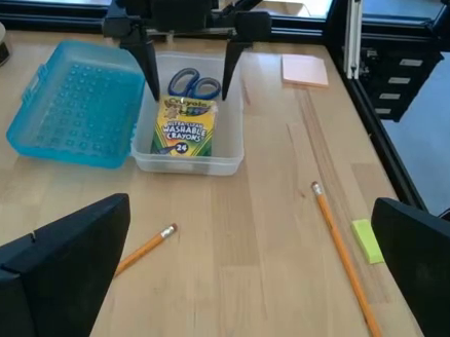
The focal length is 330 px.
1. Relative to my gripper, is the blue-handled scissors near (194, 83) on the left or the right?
Left.
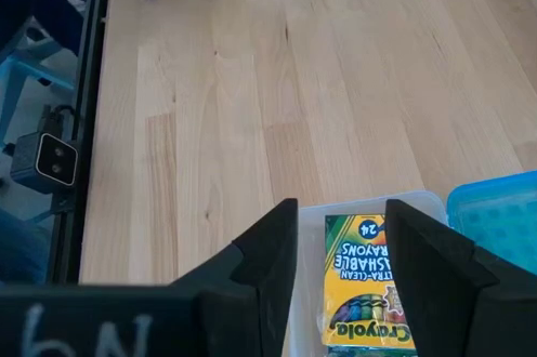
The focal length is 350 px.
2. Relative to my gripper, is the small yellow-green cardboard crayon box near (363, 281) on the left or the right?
Right.
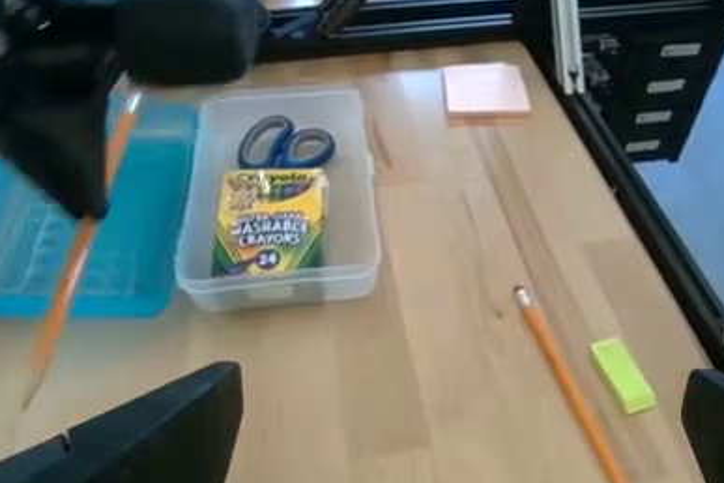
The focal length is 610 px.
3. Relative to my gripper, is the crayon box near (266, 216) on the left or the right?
Left.
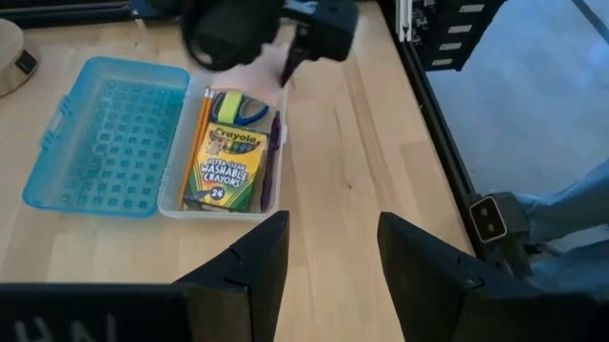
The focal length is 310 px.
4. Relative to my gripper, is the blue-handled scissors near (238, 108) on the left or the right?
Left.
